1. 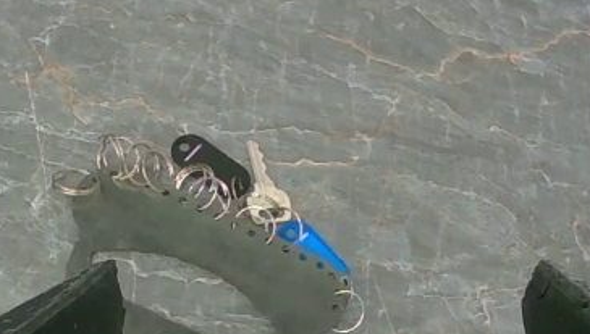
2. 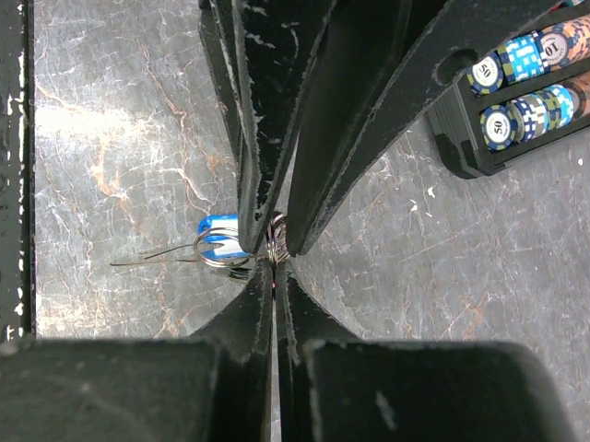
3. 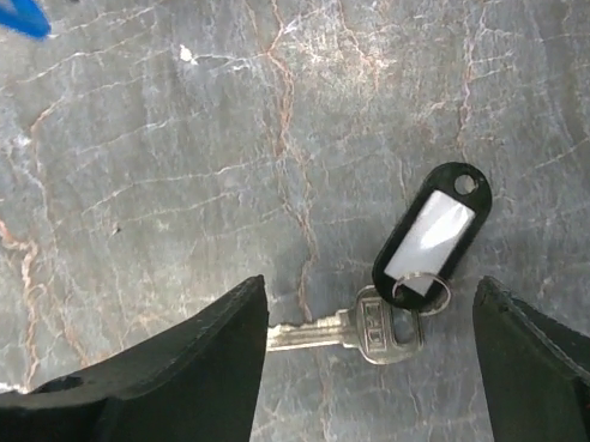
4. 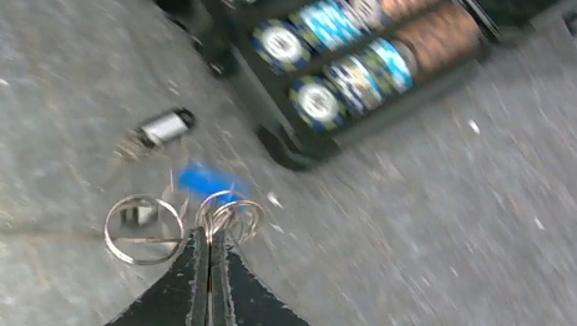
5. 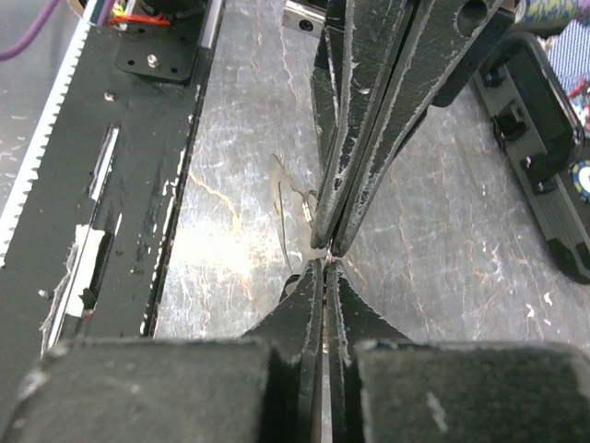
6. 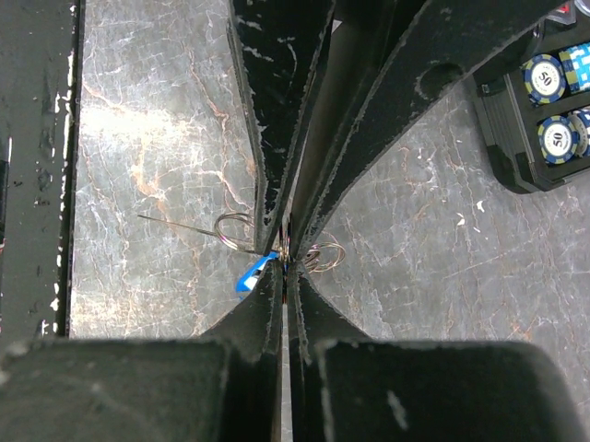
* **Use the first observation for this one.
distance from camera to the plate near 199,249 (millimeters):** 365
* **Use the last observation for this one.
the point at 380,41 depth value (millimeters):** 74
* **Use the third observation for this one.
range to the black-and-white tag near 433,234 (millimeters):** 153
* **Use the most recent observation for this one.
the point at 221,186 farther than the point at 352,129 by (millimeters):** 233
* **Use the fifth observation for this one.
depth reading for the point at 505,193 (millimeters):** 393
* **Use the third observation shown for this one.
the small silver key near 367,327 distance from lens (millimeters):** 161
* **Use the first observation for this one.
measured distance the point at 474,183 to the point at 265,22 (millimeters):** 165
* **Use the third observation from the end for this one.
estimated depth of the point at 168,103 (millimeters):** 422
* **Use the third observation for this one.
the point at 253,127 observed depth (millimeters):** 162
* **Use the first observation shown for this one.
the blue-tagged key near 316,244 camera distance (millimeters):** 381
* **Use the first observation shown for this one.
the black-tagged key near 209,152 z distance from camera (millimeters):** 391
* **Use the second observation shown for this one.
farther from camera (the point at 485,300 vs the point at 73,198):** point at 485,300
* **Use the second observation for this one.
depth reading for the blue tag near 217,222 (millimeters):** 328
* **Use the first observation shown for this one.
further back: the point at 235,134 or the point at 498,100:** point at 498,100
